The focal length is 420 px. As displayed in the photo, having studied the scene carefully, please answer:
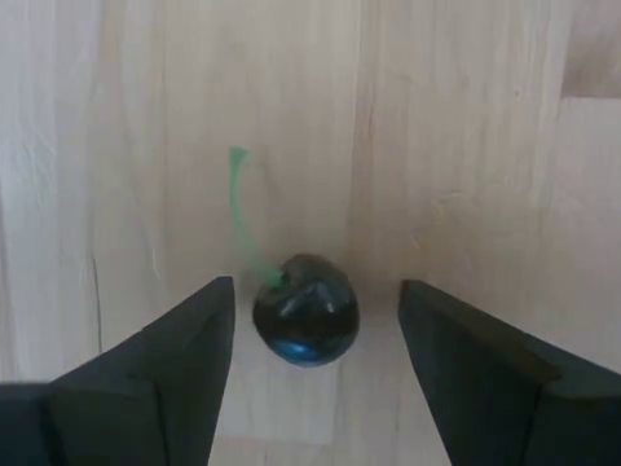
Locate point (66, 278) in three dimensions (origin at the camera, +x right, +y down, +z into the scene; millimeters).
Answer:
(-66, 12, 110)

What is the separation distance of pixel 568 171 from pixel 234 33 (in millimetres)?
85

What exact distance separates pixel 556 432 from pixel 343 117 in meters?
0.073

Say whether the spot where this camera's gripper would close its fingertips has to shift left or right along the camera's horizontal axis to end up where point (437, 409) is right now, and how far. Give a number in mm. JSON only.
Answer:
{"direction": "right", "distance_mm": 23}

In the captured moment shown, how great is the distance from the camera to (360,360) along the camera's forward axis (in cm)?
11.3

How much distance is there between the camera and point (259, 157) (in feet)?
0.337

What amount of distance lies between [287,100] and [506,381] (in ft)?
0.240

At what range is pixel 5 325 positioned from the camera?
0.370ft

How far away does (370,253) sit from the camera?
4.21 inches

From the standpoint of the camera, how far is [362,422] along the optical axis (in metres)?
0.116

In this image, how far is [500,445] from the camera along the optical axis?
71 mm

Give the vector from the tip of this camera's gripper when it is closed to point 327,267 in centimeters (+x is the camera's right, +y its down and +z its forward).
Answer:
(0.0, -1.0, -0.7)

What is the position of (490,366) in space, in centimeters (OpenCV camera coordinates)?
(3.0, 2.2, 7.3)

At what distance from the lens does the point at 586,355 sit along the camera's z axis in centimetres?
11.1

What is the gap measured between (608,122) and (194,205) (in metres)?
0.099

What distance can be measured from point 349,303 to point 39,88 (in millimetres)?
93

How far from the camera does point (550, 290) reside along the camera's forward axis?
10.8 cm

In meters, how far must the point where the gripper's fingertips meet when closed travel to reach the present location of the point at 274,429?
0.040

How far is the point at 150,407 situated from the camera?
0.170 feet

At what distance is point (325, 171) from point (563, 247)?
6.1 centimetres

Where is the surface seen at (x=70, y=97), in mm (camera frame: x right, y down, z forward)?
(-60, -34, 100)

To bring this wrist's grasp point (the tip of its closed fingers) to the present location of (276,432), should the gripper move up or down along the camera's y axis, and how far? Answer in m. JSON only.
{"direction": "down", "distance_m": 0.038}
